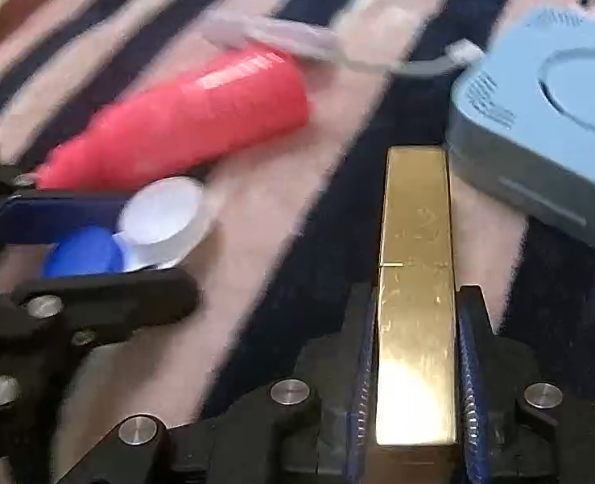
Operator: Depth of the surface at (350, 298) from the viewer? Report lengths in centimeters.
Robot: It's about 11.4 centimeters away.
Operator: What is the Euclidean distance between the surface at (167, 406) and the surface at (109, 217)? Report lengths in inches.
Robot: That's roughly 2.5 inches.
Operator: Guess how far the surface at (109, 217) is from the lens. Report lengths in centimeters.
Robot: About 15.9 centimeters from the camera.
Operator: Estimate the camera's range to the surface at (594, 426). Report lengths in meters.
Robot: Around 0.067 meters.
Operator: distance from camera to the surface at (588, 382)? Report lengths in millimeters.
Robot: 112 millimeters.
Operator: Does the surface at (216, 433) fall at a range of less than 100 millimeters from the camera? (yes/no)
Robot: yes
